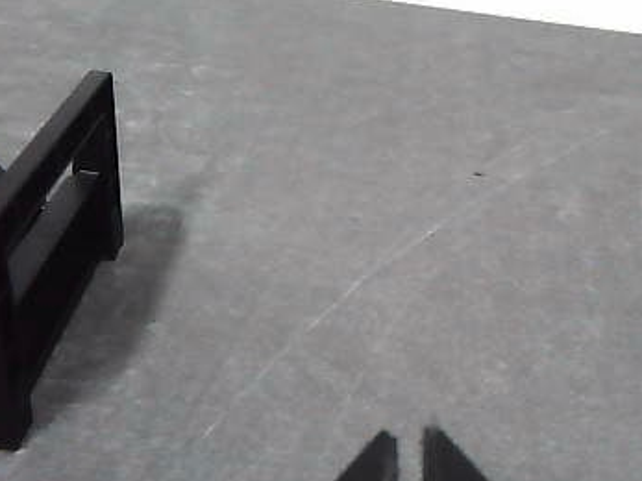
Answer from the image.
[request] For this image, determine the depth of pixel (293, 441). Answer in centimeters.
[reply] The depth is 28.3 cm.
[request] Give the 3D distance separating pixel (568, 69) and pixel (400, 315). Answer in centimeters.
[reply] Looks like 34.6 cm.
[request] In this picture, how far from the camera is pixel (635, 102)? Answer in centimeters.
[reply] 56.9 cm, roughly.
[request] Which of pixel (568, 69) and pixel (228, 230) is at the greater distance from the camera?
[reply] Pixel (568, 69) is further.
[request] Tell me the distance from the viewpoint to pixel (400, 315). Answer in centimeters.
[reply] Close to 34.4 cm.
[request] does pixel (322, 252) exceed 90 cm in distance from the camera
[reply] no
